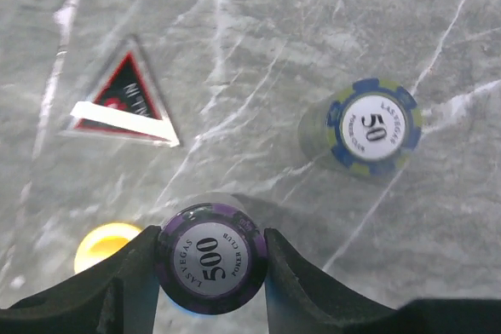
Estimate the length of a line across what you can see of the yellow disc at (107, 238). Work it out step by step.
True span: about 4.0 cm
Opposite edges: (74, 261), (129, 224)
Apparent span = sqrt((129 - 74)^2 + (261 - 224)^2) = 66 px
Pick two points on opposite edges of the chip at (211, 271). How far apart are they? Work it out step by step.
True span: about 3.9 cm
Opposite edges: (211, 203), (211, 314)
Apparent span = 314 - 203 = 111 px
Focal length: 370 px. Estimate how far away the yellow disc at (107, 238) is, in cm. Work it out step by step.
Distance from the camera = focal length * true span / apparent span = 370 * 4.0 / 66 = 22.4 cm
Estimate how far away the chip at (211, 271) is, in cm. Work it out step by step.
Distance from the camera = focal length * true span / apparent span = 370 * 3.9 / 111 = 13.0 cm
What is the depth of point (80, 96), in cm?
21.6
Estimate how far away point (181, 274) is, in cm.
12.9
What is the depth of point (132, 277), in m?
0.099
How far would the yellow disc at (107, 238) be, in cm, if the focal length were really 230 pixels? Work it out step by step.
Distance from the camera = focal length * true span / apparent span = 230 * 4.0 / 66 = 13.9 cm
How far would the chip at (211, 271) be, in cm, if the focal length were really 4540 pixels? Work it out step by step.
Distance from the camera = focal length * true span / apparent span = 4540 * 3.9 / 111 = 159.5 cm
